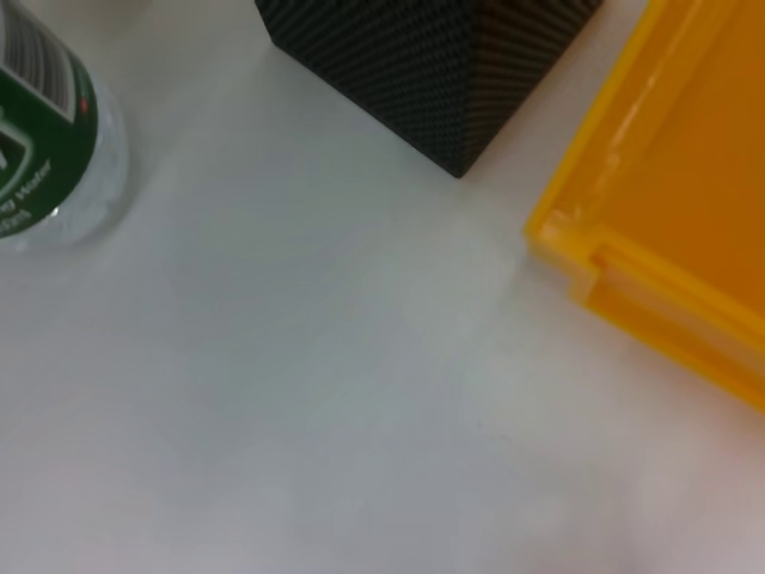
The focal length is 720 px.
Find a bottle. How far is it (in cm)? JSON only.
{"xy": [48, 133], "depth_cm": 16.5}
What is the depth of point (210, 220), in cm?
20.9
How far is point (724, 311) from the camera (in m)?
0.138
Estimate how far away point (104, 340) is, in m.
0.205
